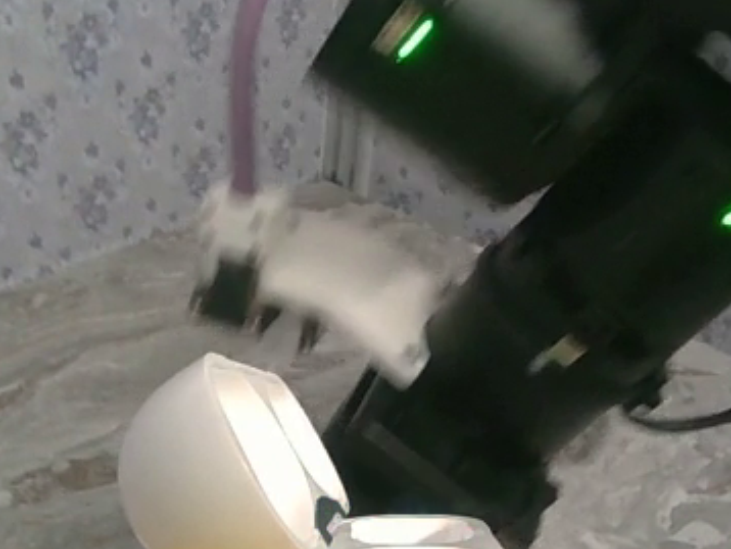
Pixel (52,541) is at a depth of 0.408 m.
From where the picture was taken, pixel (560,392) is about 0.206 m away.
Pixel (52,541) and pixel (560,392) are 0.313 m apart.
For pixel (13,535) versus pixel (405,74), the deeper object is pixel (13,535).
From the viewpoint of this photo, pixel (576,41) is 0.164 m away.
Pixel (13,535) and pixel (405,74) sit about 0.352 m from each other.
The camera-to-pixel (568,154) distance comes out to 0.174 m.
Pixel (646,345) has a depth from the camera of 0.195 m.
